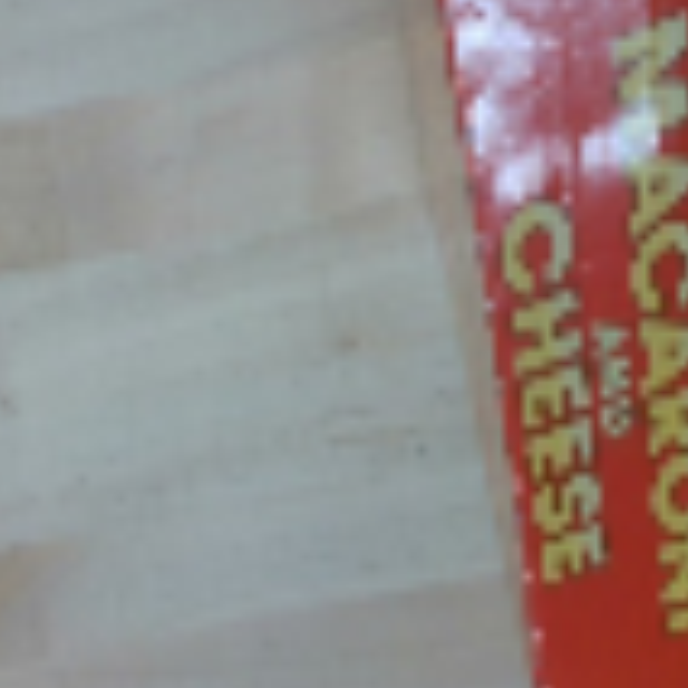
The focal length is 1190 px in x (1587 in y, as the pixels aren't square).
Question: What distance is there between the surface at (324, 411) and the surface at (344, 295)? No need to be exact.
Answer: 3 cm

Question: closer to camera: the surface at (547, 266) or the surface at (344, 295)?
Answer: the surface at (547, 266)

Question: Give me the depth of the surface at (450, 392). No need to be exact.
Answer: 36 cm

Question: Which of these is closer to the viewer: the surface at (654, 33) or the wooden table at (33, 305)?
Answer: the surface at (654, 33)

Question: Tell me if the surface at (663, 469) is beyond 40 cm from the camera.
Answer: no

